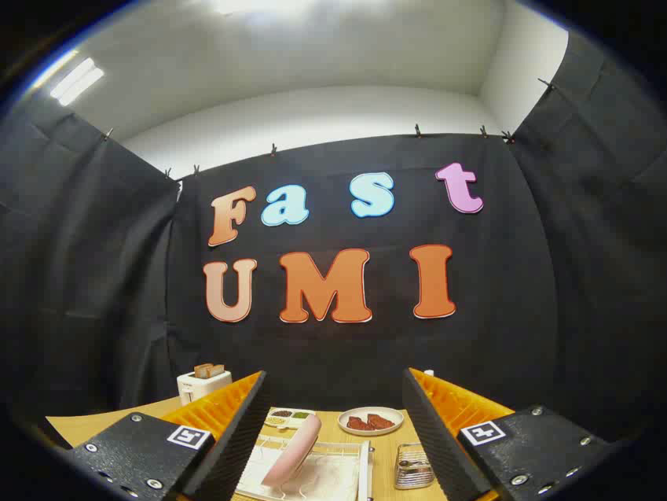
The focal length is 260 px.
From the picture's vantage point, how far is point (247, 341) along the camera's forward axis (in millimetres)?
901

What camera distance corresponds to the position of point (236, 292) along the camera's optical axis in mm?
995

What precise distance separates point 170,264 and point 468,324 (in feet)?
4.485

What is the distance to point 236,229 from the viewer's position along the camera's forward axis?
1126mm

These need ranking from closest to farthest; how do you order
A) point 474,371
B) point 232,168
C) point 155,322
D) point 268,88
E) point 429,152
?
point 474,371
point 155,322
point 429,152
point 232,168
point 268,88

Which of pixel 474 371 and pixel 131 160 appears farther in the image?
pixel 131 160

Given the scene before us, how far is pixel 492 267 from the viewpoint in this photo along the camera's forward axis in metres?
0.838

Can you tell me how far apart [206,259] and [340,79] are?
7.301ft

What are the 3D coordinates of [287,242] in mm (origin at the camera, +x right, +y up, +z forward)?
(-185, 38, 1037)

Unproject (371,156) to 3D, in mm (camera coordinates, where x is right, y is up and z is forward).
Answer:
(185, 528, 1167)

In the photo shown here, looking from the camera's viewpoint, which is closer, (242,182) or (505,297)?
(505,297)

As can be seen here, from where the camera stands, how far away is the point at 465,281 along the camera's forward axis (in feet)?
2.755

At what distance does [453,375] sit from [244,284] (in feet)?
2.929

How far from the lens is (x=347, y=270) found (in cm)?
93.4

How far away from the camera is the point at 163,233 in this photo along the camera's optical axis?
117.1cm

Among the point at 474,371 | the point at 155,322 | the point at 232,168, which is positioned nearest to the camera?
the point at 474,371

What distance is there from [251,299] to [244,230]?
0.366 metres

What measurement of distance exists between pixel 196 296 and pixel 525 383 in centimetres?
143.4

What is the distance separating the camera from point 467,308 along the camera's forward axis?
2.626ft

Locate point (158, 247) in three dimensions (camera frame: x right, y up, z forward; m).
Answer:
(-0.903, 0.036, 1.111)

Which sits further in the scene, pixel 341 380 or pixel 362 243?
pixel 362 243

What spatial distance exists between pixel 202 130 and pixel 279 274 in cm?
196.0

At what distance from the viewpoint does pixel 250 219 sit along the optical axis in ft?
3.712
